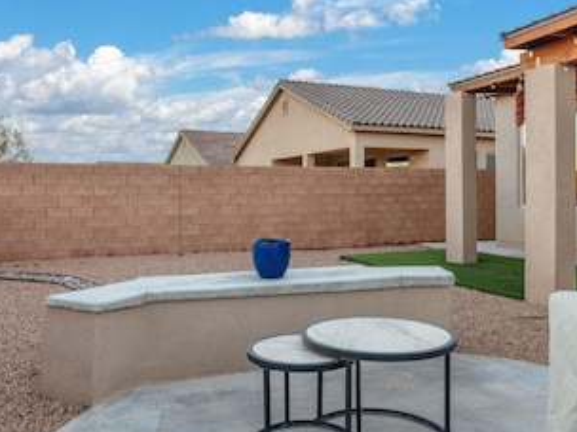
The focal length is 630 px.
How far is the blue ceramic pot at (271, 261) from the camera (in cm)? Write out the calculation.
Edges: (271, 237), (271, 279)
Real span: about 30.3 cm
Span in the image = 279 - 237 = 42 px
Depth = focal length * real span / span in the image = 630 * 30.3 / 42 = 454.5 cm
